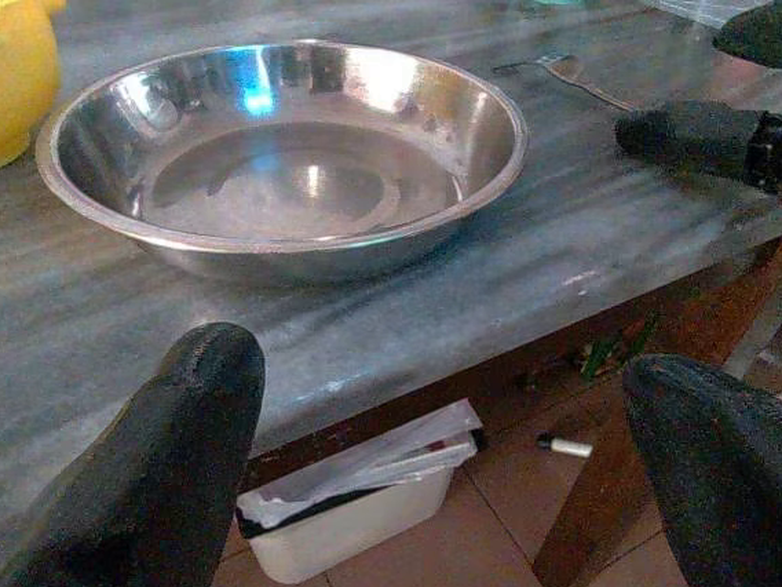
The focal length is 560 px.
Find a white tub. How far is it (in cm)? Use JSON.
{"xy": [354, 507], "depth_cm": 67.4}
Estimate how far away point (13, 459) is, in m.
0.129
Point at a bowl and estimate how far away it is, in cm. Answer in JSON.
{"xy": [281, 145], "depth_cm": 23.7}
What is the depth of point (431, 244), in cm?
16.7
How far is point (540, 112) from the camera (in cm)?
28.4
